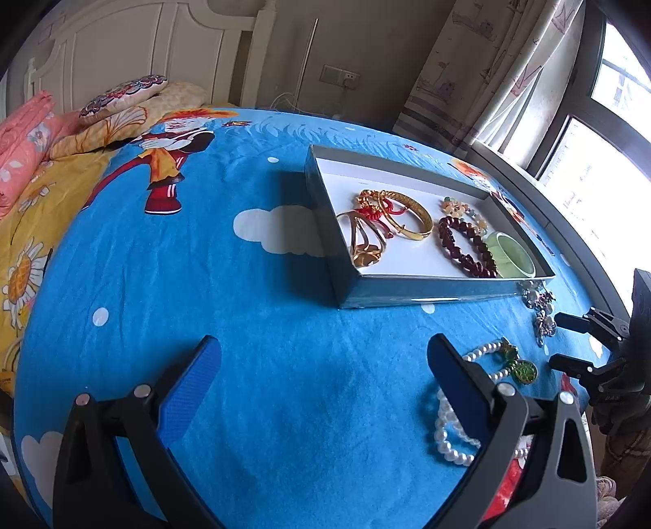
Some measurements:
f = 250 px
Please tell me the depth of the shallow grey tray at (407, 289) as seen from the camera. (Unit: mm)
146 millimetres
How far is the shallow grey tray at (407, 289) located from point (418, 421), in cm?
7.9 centimetres
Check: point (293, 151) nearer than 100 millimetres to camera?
No
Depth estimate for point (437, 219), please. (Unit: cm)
25.6 centimetres
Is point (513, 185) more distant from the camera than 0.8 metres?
No
